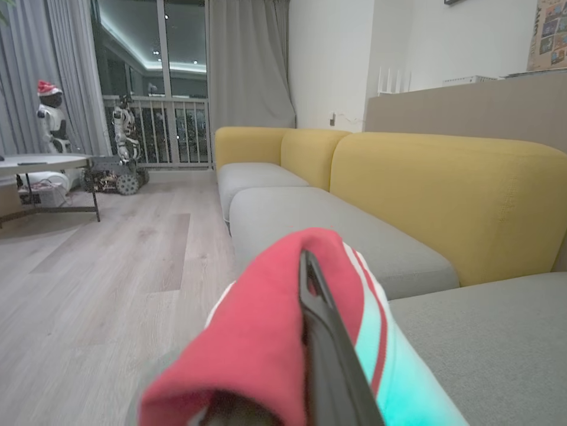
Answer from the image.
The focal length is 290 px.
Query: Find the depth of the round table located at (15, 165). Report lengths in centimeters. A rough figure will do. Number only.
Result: 180
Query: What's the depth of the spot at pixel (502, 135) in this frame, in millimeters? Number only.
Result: 1021
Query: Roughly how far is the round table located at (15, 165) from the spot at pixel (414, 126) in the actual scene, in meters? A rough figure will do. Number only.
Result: 2.33
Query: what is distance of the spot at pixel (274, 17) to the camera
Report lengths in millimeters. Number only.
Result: 3435
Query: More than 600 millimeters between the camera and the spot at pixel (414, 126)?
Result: Yes
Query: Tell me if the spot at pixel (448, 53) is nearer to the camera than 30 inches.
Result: No
